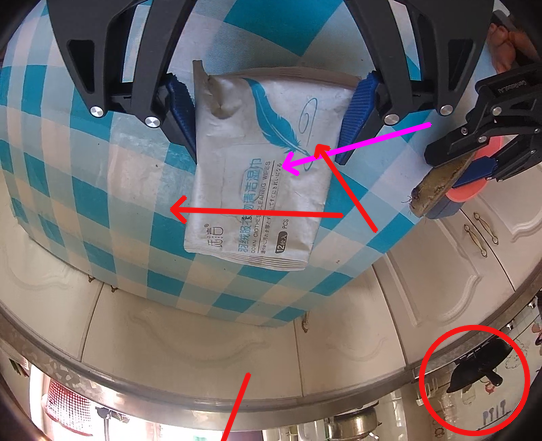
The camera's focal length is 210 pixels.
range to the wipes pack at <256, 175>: 0.114 m
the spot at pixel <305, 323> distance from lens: 0.422 m
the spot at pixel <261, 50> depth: 0.099 m
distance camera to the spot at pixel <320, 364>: 0.357 m
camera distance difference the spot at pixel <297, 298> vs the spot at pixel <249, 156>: 0.195 m
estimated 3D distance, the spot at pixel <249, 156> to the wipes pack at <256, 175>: 0.013 m
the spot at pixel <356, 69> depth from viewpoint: 0.106 m
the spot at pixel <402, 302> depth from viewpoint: 0.566 m
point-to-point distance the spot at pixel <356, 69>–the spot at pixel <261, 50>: 0.064 m
